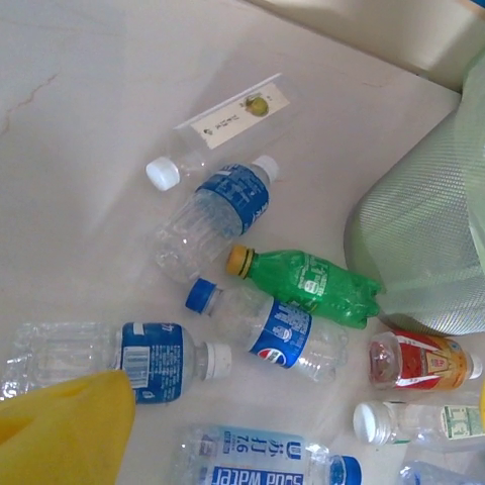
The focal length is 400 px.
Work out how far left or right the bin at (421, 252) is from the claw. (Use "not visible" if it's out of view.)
0.111 m to the right, approximately.

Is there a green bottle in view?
yes

